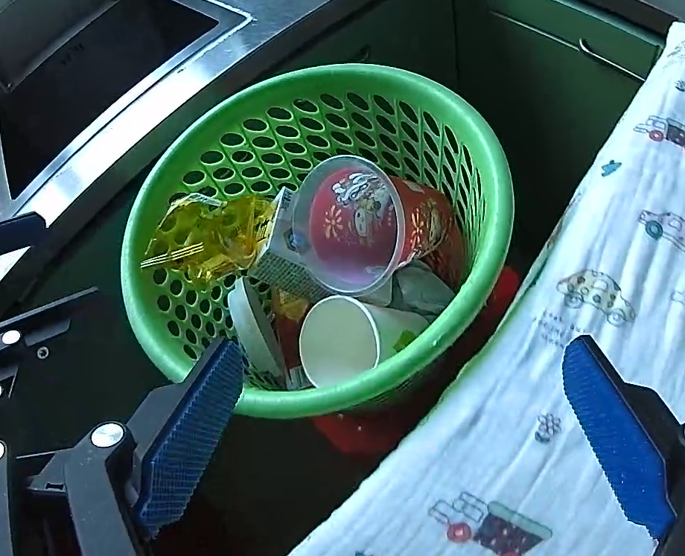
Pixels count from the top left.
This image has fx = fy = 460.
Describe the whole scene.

A green plastic basket holding used cups and wrappers sits in front of dark green cabinets. A metal sink is at the upper left and a white patterned cloth lies along the right side. Black gripper parts with blue pads reach in from the lower edges.

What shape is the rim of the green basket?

Round

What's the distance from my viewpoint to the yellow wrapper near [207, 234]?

Approximately 0.310 metres

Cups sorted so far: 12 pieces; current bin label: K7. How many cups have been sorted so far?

12 pieces

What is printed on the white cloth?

The white cloth is printed with small cartoon vehicles and little flowers.

